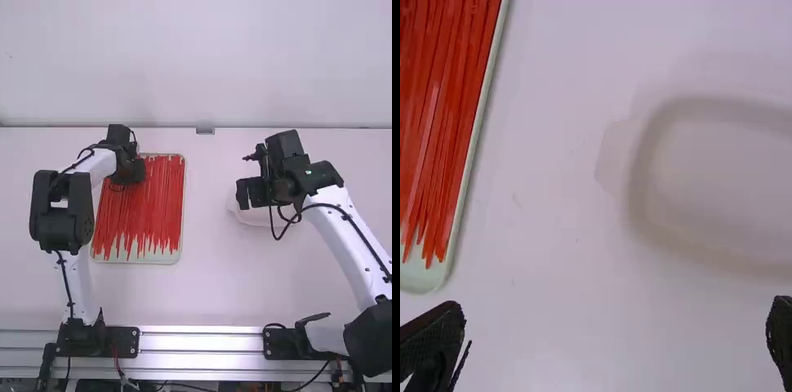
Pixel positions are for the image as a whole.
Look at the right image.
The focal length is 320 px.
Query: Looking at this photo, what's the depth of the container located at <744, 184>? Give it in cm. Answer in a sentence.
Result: In camera coordinates, the container located at <744, 184> has a depth of 27.3cm.
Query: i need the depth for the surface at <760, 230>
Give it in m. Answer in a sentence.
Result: The range from the camera to the surface at <760, 230> is 0.269m.
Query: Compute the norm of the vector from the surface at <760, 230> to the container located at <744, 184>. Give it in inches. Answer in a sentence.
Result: Going straight from the surface at <760, 230> to the container located at <744, 184> covers 1.7in.
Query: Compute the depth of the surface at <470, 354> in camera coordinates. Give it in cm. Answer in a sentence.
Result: The distance from the camera to the surface at <470, 354> is 33.3cm.
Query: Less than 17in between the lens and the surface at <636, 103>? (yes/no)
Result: Yes
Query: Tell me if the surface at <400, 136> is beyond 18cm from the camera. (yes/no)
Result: Yes
